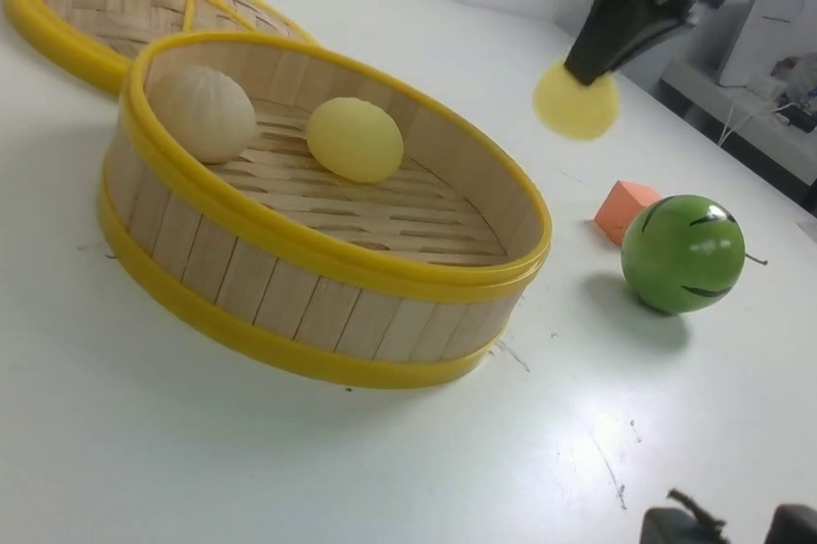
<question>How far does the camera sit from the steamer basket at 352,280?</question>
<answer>approx. 35.4 cm</answer>
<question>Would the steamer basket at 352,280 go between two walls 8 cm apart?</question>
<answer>no</answer>
